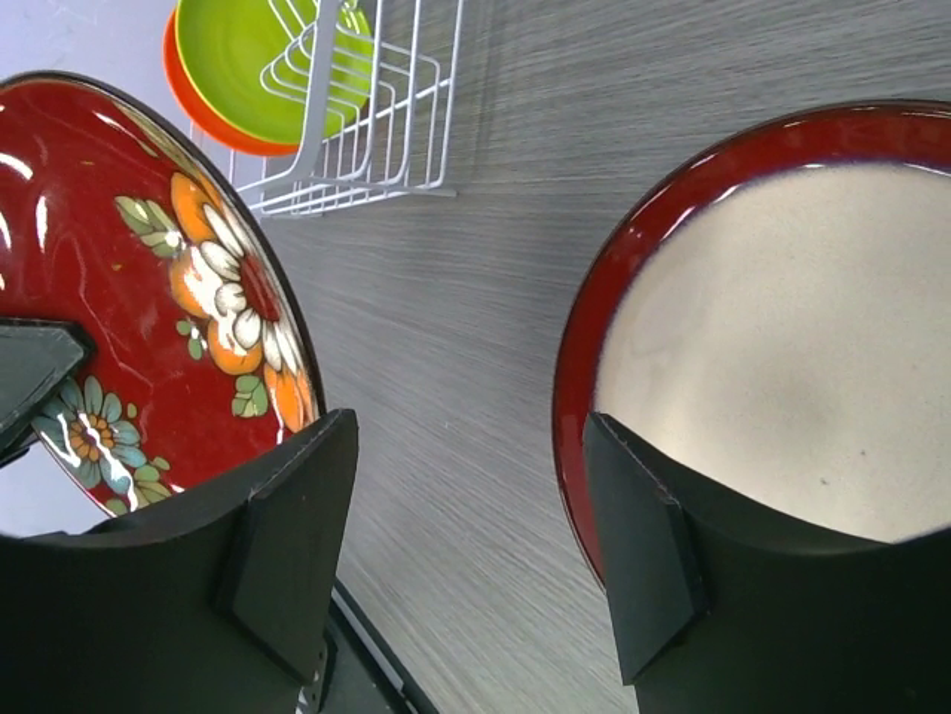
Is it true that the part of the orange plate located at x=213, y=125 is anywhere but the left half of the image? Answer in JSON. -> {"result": "no"}
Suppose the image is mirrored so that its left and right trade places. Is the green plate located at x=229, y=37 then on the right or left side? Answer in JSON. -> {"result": "right"}
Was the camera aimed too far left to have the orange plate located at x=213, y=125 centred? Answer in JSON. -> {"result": "no"}
